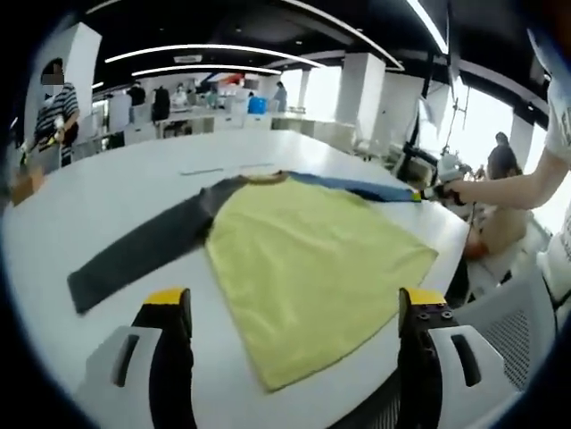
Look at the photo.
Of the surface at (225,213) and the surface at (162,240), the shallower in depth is the surface at (162,240).
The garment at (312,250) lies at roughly 28.2 cm from the camera.
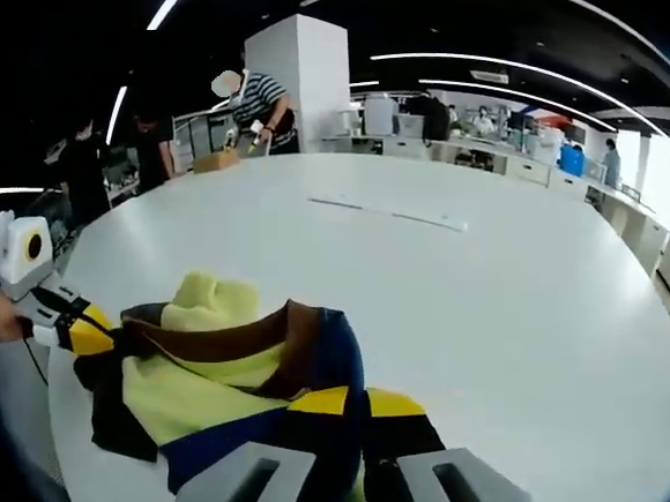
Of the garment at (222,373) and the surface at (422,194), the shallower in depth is the garment at (222,373).
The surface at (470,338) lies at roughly 16.1 cm from the camera.
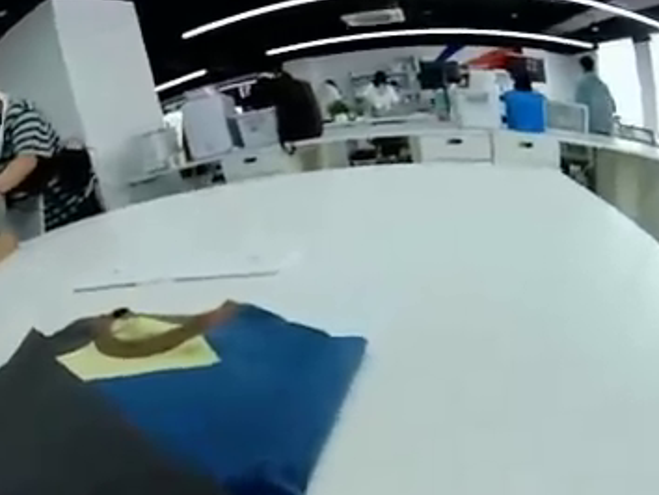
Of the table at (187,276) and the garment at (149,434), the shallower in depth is the garment.
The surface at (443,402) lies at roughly 18.4 cm from the camera.
